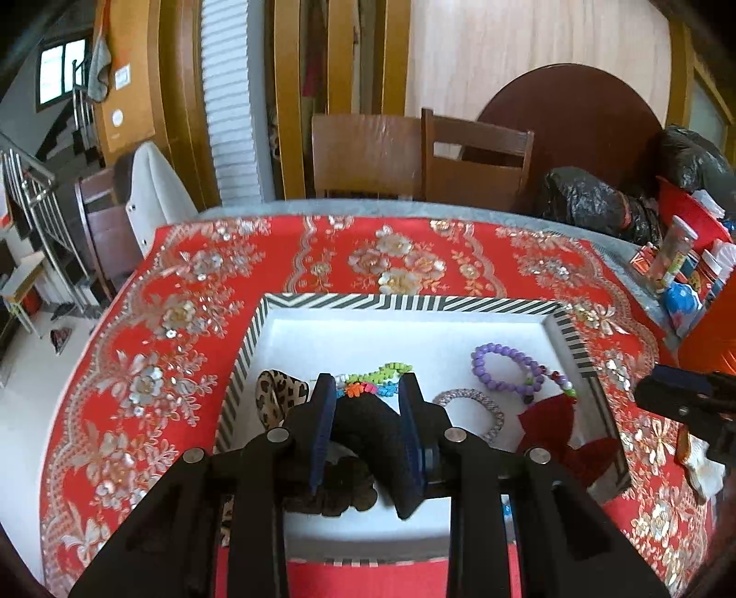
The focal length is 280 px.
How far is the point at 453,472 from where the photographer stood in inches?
2.52

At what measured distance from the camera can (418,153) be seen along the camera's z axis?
774 mm

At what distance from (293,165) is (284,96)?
26.3 cm

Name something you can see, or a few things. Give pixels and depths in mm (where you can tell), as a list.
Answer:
- red floral cloth (184, 322): 287 mm
- multi-coloured bead string (377, 373)
- black fuzzy band (364, 428)
- leopard scrunchie (278, 396): 189 mm
- red velvet bow (552, 423): 177 mm
- striped-rimmed white tray (414, 304): 279 mm

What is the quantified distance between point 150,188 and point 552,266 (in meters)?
0.988

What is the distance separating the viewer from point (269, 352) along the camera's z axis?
26.1cm

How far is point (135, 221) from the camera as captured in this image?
0.627m

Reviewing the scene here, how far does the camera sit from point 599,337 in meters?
0.288

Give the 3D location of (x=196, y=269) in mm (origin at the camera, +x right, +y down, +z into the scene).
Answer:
(-253, -58, 358)

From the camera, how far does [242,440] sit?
0.190 meters

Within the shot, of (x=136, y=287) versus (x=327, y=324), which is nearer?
(x=327, y=324)

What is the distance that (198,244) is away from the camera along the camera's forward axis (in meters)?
0.405

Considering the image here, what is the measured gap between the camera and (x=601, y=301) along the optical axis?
340 mm

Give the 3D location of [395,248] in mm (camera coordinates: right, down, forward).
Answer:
(38, -87, 402)

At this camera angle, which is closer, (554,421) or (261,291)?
(554,421)

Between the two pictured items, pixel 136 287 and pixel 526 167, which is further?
pixel 526 167

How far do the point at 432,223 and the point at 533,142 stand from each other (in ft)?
2.168

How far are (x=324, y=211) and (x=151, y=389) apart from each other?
39.7cm
